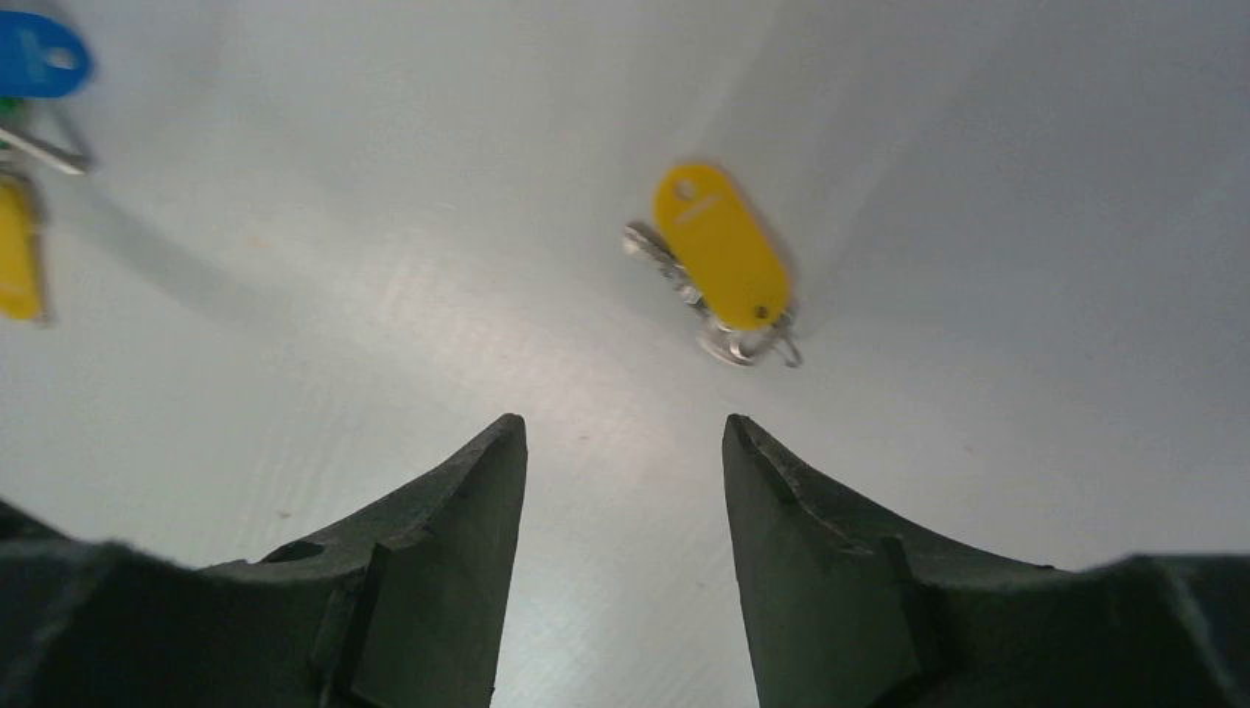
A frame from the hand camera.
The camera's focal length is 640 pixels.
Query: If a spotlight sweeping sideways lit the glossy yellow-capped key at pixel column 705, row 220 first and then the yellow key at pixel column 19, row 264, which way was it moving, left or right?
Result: left
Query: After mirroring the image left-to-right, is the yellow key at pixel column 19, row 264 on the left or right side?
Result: right
